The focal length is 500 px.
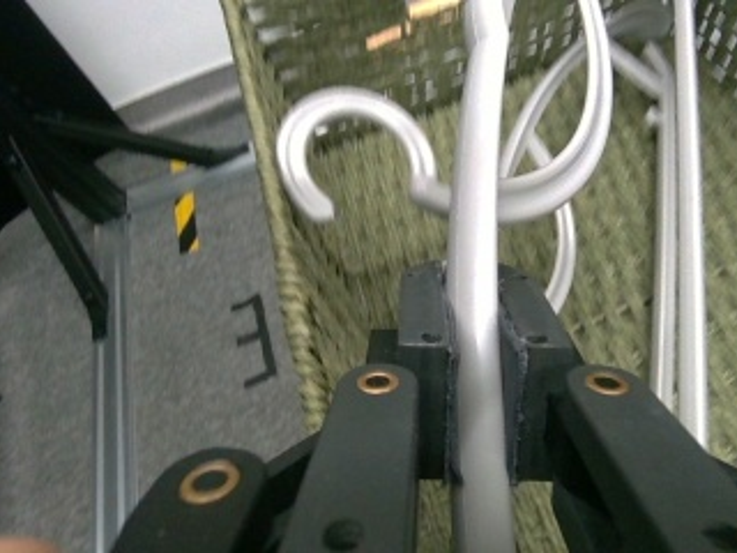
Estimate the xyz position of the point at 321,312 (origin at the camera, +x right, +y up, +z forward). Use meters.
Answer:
(-0.015, -0.012, 0.164)

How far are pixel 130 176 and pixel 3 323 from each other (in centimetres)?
43.0

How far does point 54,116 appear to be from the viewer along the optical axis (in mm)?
1050

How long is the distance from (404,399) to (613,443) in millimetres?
28

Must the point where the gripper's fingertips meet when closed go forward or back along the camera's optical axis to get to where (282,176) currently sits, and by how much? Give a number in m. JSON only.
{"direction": "forward", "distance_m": 0.063}

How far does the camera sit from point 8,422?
1027 mm

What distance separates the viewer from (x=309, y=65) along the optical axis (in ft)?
0.959

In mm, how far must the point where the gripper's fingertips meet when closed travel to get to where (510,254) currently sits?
164

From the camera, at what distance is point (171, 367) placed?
99.1 cm

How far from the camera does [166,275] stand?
1108 millimetres

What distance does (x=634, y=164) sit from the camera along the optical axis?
0.270 metres

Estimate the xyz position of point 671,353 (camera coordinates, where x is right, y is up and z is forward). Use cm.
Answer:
(13.7, -3.5, 21.4)

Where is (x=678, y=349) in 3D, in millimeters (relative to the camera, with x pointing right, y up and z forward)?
(139, -33, 212)

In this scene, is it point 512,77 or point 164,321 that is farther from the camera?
point 164,321

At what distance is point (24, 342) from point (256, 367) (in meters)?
0.547

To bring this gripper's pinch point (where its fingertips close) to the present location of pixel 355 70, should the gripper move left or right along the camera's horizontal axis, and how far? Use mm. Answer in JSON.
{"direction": "left", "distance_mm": 27}

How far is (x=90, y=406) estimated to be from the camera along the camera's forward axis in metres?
0.993

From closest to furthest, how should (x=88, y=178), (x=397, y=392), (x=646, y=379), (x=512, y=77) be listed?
1. (x=397, y=392)
2. (x=646, y=379)
3. (x=512, y=77)
4. (x=88, y=178)

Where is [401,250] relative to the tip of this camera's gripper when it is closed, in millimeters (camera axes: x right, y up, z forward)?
(0, 22, 170)

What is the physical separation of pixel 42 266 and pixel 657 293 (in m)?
1.329

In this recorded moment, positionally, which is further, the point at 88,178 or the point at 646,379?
the point at 88,178

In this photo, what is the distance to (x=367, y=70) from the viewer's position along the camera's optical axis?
0.303 m

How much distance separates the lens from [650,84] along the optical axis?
273 mm

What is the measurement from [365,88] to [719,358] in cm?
24.3

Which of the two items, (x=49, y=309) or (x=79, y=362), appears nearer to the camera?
(x=79, y=362)

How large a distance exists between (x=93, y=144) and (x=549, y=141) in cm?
108.7

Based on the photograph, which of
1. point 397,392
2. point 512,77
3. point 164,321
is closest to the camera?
point 397,392
